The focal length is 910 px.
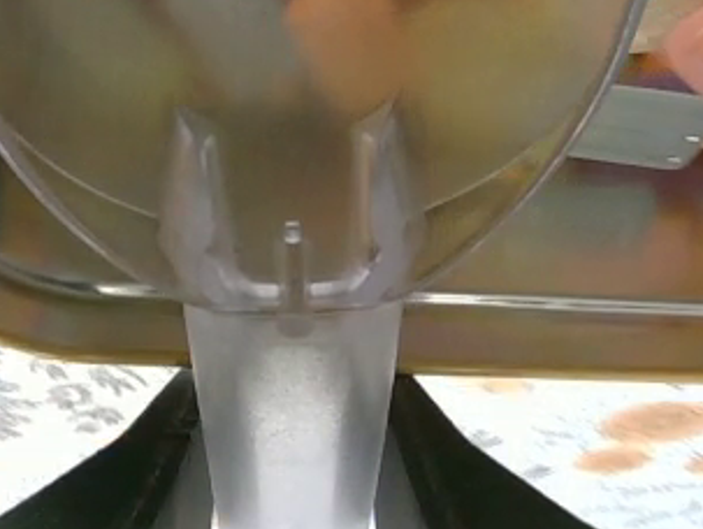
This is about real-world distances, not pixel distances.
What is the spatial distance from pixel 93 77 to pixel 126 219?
0.016 metres

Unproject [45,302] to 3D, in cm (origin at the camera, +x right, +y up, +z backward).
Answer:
(-4.3, -0.5, -12.6)

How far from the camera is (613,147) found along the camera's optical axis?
15.4 cm

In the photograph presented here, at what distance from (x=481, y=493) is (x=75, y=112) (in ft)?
0.195

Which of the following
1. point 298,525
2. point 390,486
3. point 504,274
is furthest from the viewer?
point 504,274

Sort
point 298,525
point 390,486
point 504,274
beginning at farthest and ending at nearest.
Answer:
1. point 504,274
2. point 298,525
3. point 390,486

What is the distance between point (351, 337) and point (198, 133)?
0.029 m

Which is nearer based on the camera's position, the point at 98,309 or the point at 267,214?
the point at 267,214

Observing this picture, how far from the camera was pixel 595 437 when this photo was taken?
326mm

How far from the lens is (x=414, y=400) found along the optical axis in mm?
123

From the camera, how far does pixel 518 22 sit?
0.111 meters

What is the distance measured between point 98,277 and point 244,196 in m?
0.036

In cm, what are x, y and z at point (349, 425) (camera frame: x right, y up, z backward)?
(0.0, -2.0, -11.5)

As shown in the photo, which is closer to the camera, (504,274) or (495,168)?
(495,168)

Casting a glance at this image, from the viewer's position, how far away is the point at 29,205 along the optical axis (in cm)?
12.5

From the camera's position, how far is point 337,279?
0.104 m

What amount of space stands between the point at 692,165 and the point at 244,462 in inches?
3.84

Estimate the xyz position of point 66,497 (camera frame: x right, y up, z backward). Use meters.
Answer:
(-0.028, -0.023, -0.088)

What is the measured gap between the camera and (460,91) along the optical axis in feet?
0.352

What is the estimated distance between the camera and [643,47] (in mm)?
136

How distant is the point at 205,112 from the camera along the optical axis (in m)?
0.101

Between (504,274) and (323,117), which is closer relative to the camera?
(323,117)

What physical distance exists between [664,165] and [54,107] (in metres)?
0.104
